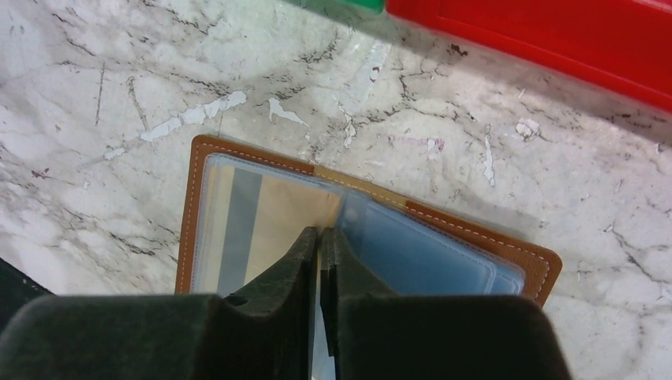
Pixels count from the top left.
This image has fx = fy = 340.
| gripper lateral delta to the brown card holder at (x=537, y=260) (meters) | right by 0.085 |
